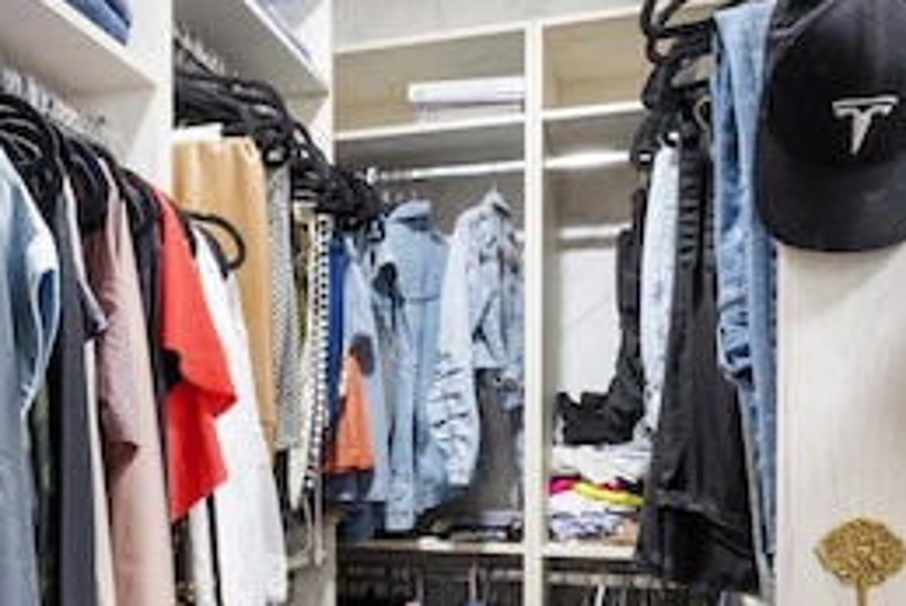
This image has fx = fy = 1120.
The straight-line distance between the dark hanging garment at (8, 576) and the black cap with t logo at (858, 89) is seventy-five centimetres.
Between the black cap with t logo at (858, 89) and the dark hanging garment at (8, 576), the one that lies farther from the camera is the dark hanging garment.
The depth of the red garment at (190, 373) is one hundred twenty-three centimetres.
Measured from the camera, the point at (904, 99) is seventy-nine centimetres away.
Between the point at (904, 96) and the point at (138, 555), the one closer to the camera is the point at (904, 96).
